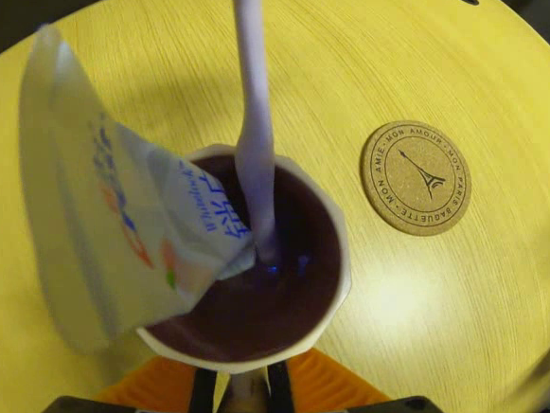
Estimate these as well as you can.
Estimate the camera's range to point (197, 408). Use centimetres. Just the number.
7

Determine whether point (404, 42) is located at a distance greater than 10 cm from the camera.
Yes

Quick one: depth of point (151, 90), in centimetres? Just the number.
21

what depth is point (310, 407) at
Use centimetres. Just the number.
8

